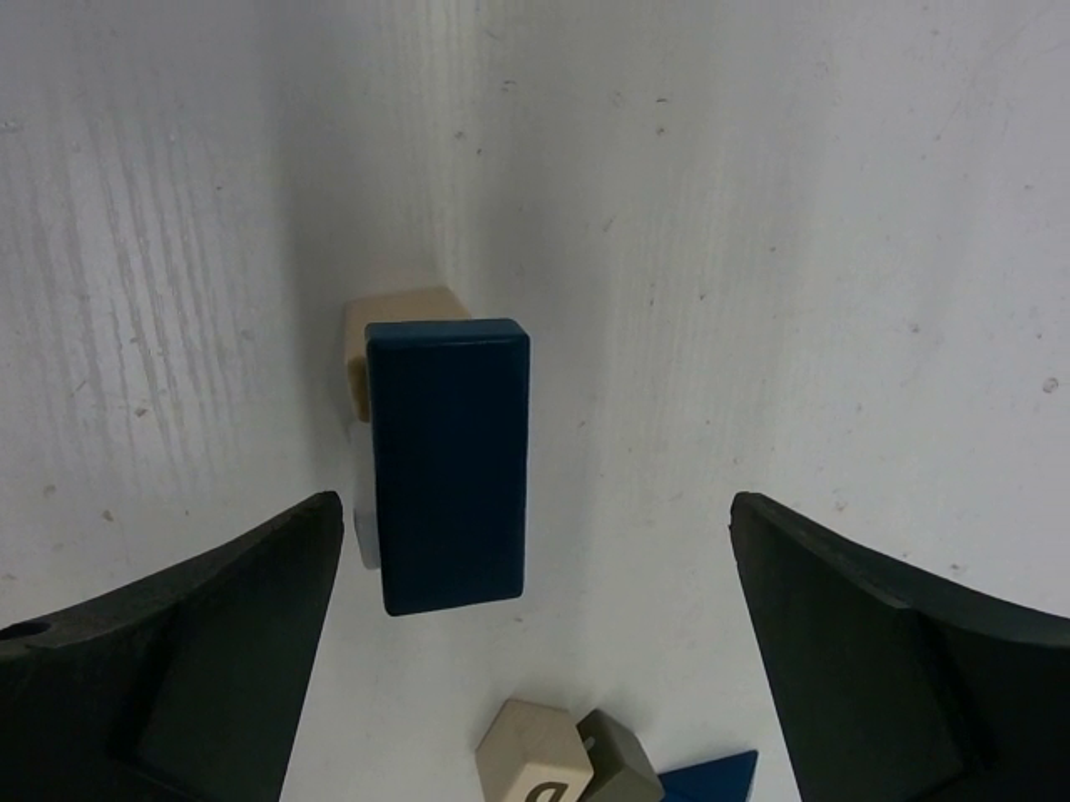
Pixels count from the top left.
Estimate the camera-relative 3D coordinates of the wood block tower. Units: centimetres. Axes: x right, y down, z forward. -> [-2.0, 0.2, 12.2]
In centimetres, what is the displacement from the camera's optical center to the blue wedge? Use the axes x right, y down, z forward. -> [7.2, 16.2, 28.7]
